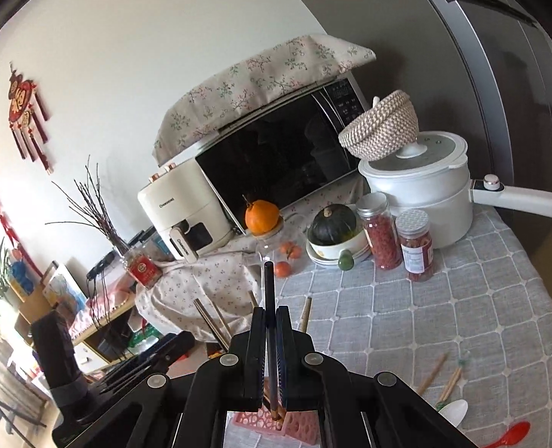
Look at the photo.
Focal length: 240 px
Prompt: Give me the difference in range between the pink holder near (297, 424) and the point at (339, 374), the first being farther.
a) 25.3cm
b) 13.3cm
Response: b)

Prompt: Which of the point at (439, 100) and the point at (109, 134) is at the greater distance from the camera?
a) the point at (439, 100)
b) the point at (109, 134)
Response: b)

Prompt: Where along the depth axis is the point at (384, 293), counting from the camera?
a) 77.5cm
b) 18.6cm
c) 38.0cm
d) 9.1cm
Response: c)

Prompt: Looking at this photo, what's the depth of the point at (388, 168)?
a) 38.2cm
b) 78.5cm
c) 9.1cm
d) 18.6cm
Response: a)

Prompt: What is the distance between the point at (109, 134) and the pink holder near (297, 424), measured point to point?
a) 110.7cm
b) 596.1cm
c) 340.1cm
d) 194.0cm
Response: a)

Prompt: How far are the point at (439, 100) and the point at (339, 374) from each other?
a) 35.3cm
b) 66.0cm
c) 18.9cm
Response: b)

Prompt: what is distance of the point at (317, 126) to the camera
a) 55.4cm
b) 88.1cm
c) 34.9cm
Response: a)

